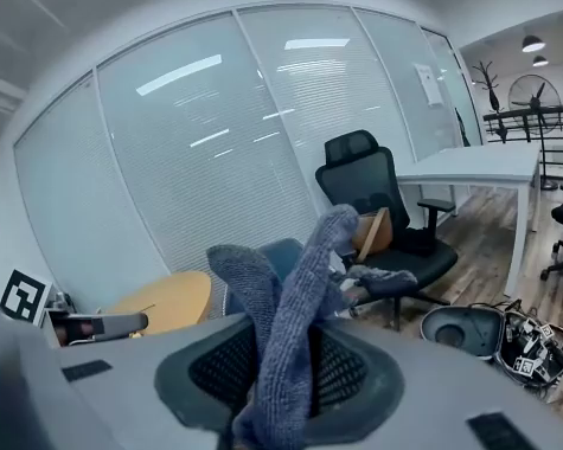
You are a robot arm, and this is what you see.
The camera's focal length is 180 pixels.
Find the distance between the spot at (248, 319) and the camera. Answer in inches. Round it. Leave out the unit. 4
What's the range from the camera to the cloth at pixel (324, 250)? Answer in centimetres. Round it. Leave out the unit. 10
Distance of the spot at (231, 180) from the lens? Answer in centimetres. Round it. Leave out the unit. 102
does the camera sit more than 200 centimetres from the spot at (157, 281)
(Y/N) N
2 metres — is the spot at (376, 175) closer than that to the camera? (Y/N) Y
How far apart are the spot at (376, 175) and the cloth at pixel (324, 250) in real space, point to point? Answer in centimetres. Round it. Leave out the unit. 110
